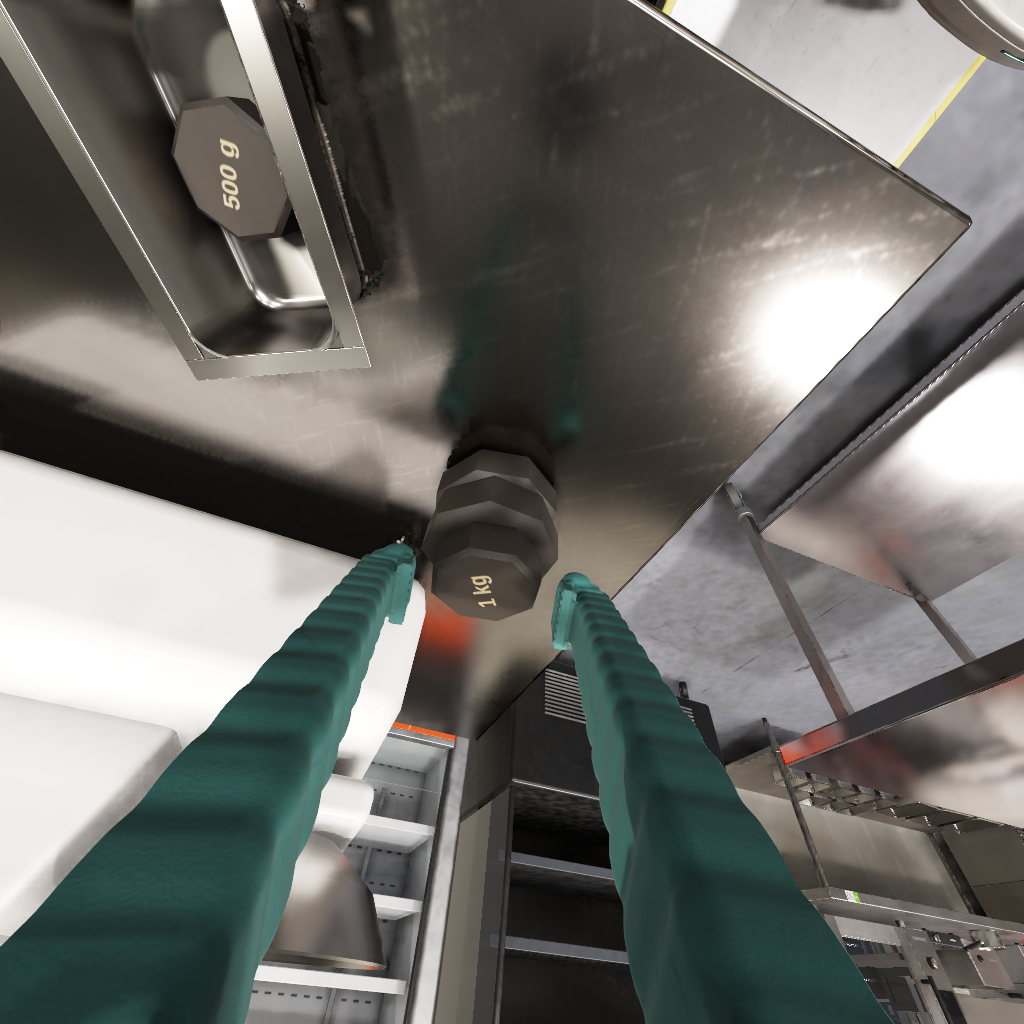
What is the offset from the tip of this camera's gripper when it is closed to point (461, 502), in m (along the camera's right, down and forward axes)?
(-0.016, -0.063, 0.004)

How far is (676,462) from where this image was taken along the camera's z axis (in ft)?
1.14

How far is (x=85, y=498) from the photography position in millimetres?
324

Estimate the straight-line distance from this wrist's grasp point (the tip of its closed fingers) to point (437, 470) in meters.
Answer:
0.12

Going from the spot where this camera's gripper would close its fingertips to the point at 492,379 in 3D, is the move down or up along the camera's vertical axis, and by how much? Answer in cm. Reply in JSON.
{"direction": "up", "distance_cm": 15.2}

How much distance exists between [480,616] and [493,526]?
0.07 m

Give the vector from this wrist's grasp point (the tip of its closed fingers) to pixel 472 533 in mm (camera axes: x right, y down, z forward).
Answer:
(-7, -42, -12)

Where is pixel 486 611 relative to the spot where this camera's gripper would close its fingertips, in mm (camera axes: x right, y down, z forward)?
(1, 16, 17)

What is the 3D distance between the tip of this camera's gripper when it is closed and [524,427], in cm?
13.1

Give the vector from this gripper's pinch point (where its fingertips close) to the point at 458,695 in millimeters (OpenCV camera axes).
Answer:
(-60, 215, 341)

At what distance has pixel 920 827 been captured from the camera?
3.46 m

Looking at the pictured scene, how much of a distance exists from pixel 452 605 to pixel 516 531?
0.241 feet

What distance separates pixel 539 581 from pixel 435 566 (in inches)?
2.78

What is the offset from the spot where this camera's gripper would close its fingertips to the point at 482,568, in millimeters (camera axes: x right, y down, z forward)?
(0, -19, -14)

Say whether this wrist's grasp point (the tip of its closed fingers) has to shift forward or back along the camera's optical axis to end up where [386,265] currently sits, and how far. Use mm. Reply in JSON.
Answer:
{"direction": "back", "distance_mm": 31}

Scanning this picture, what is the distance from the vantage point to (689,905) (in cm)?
6.5

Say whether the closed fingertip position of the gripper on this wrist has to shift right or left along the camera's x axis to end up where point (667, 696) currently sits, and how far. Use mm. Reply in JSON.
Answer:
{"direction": "right", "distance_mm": 68}

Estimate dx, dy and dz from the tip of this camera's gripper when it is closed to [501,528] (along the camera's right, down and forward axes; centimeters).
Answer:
(1.2, -4.5, -0.4)

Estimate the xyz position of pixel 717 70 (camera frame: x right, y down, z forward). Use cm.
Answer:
(9.6, -20.7, 20.2)

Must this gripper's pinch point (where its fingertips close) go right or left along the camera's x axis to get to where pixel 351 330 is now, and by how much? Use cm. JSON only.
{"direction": "left", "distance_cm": 6.6}
